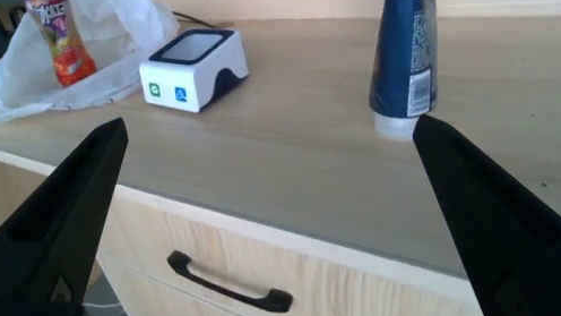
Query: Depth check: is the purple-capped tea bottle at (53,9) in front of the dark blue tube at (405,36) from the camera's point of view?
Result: No.
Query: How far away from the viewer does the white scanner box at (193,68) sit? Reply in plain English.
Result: In this image, the depth of the white scanner box at (193,68) is roughly 41 centimeters.
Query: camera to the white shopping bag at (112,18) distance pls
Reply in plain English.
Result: The z-distance from the camera to the white shopping bag at (112,18) is 65 centimeters.
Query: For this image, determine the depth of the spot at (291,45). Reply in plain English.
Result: Measured from the camera, the spot at (291,45) is 59 centimeters away.
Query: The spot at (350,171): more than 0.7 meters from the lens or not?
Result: No.
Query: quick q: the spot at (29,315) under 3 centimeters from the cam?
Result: No.
